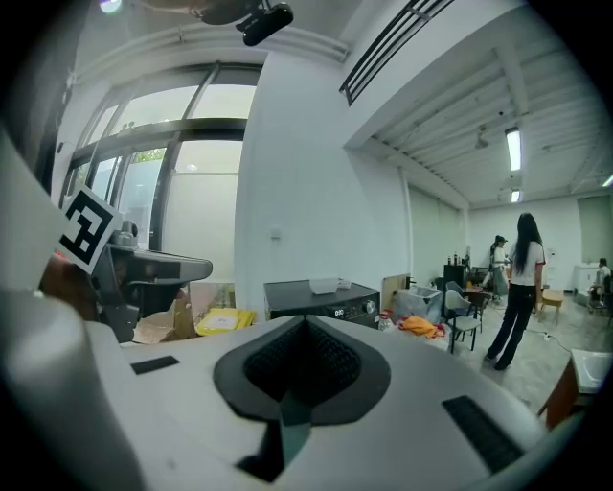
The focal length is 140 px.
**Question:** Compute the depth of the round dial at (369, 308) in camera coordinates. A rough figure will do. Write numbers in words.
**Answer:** sixty-nine centimetres

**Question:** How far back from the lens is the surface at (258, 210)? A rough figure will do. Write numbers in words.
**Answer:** one hundred thirty-one centimetres

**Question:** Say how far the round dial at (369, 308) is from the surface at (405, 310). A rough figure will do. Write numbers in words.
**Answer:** one hundred forty-one centimetres

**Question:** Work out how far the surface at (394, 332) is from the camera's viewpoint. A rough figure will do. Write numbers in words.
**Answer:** one hundred nine centimetres

